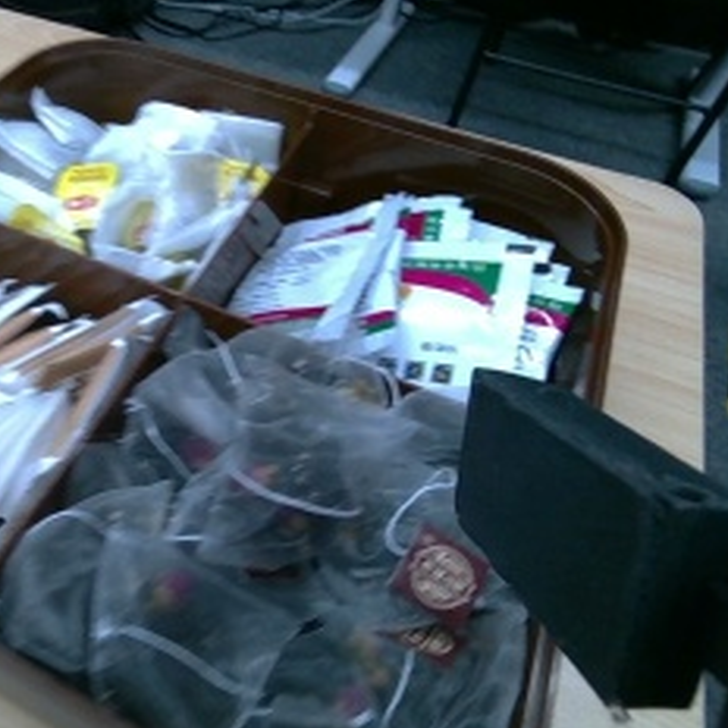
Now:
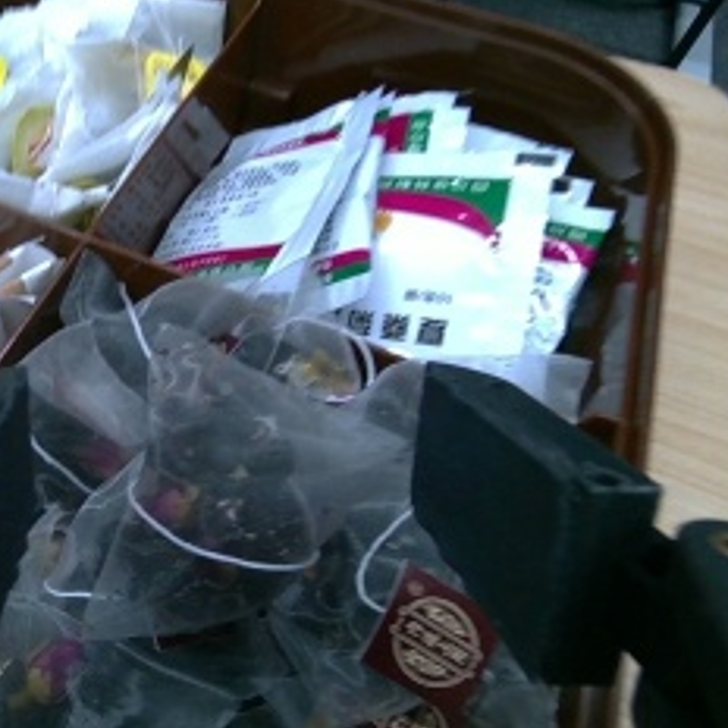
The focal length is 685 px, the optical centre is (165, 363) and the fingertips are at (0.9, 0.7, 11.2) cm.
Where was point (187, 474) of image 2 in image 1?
[268, 456]
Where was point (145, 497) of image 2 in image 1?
[241, 468]
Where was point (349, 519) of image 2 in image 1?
[380, 494]
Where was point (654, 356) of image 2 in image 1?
[603, 390]
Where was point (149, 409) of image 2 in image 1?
[236, 416]
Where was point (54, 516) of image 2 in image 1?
[167, 490]
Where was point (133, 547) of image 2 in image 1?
[229, 504]
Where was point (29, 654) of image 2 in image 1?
[156, 577]
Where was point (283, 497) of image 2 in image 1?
[336, 472]
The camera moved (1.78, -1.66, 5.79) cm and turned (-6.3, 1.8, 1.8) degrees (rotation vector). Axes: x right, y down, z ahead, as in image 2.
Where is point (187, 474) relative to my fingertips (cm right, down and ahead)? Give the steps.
Match in image 1: (268, 456)
Lens distortion: small
With the camera's turn undone = (268, 456) rotated by (6.3, -1.8, -1.8) degrees = (247, 377)
Disparity in y = 377 − 474 = -97 px
Pixels from centre = 377 − 363 = 14 px
Depth = (focal length × move down − pixels from centre × move ahead) / disparity = (685 × (-1.66) − 14 × 5.79) / (-97) = (-1137.1 − 81.06) / (-97) = -1218.16 / (-97) = 12.6 cm
Right of the camera = (x − centre x) × depth / focal length = (187 − 165) × 12.6 / 685 = 0.4 cm
Down from the camera = (y − centre y) × depth / focal length = (474 − 363) × 12.6 / 685 = 2.0 cm
Offset = (right, down, depth) − fingertips = (0.4, 2.0, 12.6) − (0.9, 0.7, 11.2) = (-0.5, 1.3, 1.4) cm
Is that point where the fingertips would close? maybe
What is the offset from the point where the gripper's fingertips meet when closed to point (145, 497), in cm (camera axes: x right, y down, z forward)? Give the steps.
Match in image 1: (241, 468)
Lens distortion: small
With the camera's turn undone = (241, 468) rotated by (6.3, -1.8, -1.8) degrees = (221, 390)
Disparity in y = 390 − 497 = -107 px
Pixels from centre = 390 − 363 = 27 px
Depth = (focal length × move down − pixels from centre × move ahead) / disparity = (685 × (-1.66) − 27 × 5.79) / (-107) = (-1137.1 − 156.33) / (-107) = -1293.43 / (-107) = 12.1 cm
Right of the camera = (x − centre x) × depth / focal length = (145 − 165) × 12.1 / 685 = -0.4 cm
Down from the camera = (y − centre y) × depth / focal length = (497 − 363) × 12.1 / 685 = 2.4 cm
Offset = (right, down, depth) − fingertips = (-0.4, 2.4, 12.1) − (0.9, 0.7, 11.2) = (-1.3, 1.7, 0.9) cm
Is that point where the fingertips would close? no
